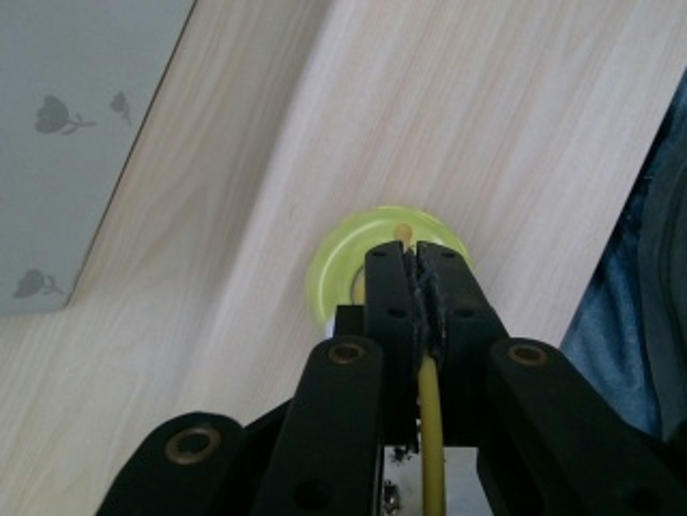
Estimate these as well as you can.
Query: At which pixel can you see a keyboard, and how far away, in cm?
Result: This image doesn't seem to have a keyboard in it.
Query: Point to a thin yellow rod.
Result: [430, 413]
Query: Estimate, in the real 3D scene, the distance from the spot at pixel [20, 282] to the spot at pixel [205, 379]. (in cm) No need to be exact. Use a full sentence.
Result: Going straight from the spot at pixel [20, 282] to the spot at pixel [205, 379] covers 12 cm.
